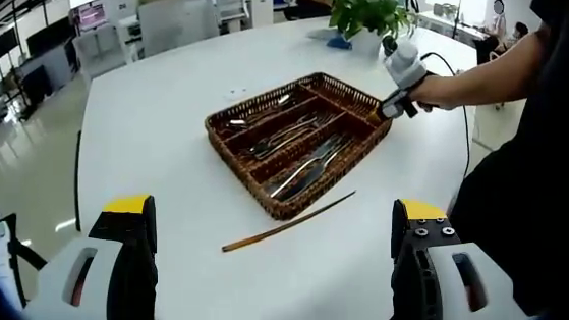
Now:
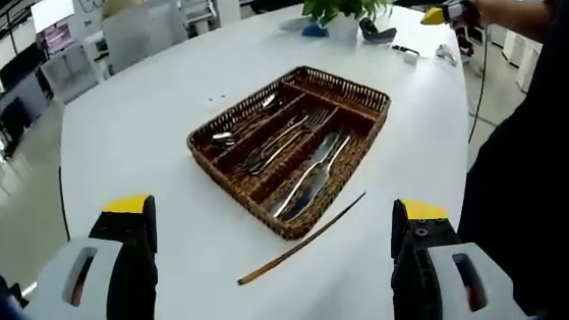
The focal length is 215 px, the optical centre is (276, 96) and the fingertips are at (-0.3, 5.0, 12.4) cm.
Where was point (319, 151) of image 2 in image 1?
[320, 148]
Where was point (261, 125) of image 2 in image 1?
[272, 117]
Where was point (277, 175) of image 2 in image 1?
[278, 162]
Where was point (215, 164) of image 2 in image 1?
[226, 143]
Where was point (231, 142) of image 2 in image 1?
[244, 128]
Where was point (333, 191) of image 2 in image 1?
[325, 183]
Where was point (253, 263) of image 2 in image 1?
[242, 234]
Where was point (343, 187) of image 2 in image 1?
[336, 182]
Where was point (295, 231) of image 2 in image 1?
[283, 211]
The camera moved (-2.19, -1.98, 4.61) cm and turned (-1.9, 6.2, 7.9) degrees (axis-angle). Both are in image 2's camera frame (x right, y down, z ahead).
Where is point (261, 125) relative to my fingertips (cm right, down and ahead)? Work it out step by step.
Same point in image 1: (272, 117)
Lens distortion: small
Corrected for the turn = (272, 117) rotated by (1.9, -6.2, -7.9) degrees = (251, 112)
Shift in y = 112 - 125 = -13 px
Pixels from centre = 112 - 96 = 16 px
Depth = (focal length * move down - pixels from centre * move ahead) / shift = (215 * (-1.98) - 16 * 4.61) / (-13) = (-425.7 - 73.76) / (-13) = -499.46 / (-13) = 38.4 cm
Right of the camera: about -2.8 cm
Down from the camera: about 5.3 cm
From the fingertips = (right, down, depth) - fingertips = (-2.8, 5.3, 38.4) - (-0.3, 5.0, 12.4) = (-2.5, 0.3, 26.0) cm
Is that point where the fingertips would close? no
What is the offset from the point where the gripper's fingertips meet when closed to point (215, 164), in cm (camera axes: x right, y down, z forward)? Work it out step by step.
Same point in image 1: (226, 143)
Lens distortion: too large to triangulate
Estimated depth: about 31.6 cm
Right of the camera: about -9.7 cm
Down from the camera: about 10.7 cm
From the fingertips = (right, down, depth) - fingertips = (-9.7, 10.7, 31.6) - (-0.3, 5.0, 12.4) = (-9.4, 5.7, 19.2) cm
Is that point where the fingertips would close? no
